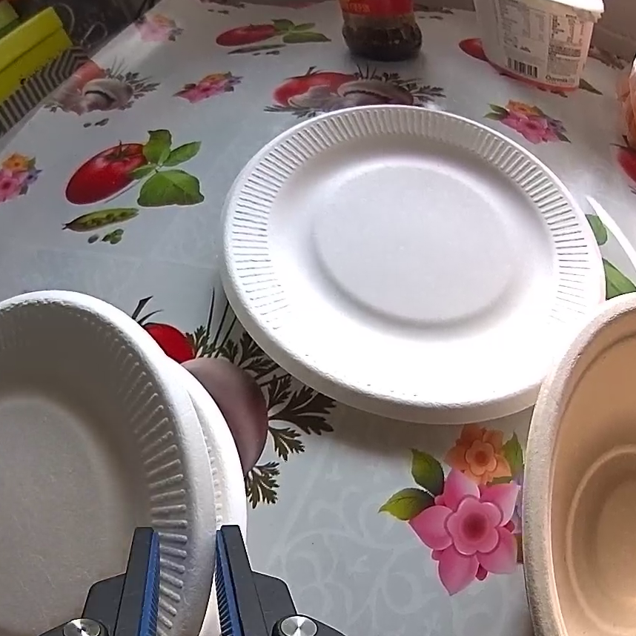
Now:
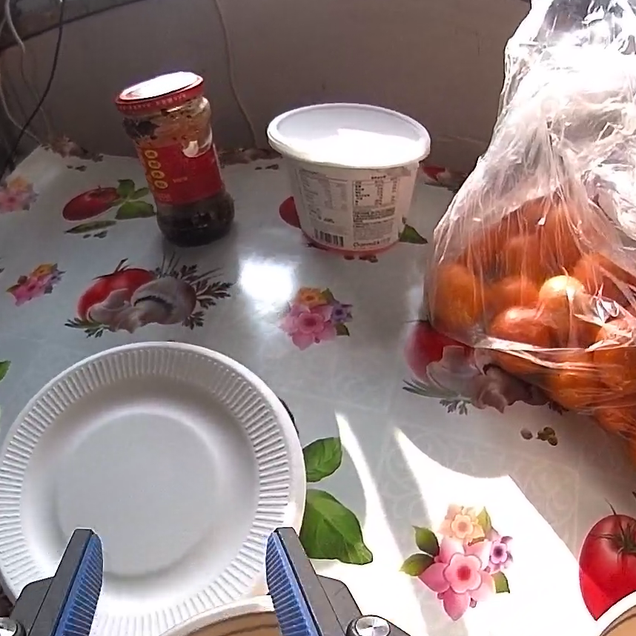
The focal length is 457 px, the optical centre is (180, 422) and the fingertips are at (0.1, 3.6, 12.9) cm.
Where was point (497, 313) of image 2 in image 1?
out of view
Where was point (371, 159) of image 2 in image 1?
out of view
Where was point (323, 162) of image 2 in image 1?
out of view
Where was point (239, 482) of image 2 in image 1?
[530, 236]
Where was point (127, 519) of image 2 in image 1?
[411, 262]
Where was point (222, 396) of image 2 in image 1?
[488, 156]
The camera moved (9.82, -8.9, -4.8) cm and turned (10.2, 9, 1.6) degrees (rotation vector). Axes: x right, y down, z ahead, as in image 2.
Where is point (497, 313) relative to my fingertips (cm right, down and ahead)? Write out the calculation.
In image 1: out of view, so can't triangulate
Depth by eye: about 21.3 cm
Right of the camera: about 18.5 cm
Down from the camera: about -6.3 cm
From the fingertips = (right, down, depth) - fingertips = (18.5, -6.3, 21.3) - (0.1, 3.6, 12.9) = (18.4, -9.9, 8.4) cm
Between the fingers? no
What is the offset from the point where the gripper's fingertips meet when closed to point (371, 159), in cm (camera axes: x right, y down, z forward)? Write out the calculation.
In image 1: out of view, so can't triangulate
Depth by eye: about 23.4 cm
Right of the camera: about 12.0 cm
Down from the camera: about -16.6 cm
From the fingertips = (right, down, depth) - fingertips = (12.0, -16.6, 23.4) - (0.1, 3.6, 12.9) = (11.9, -20.2, 10.5) cm
Between the fingers? no
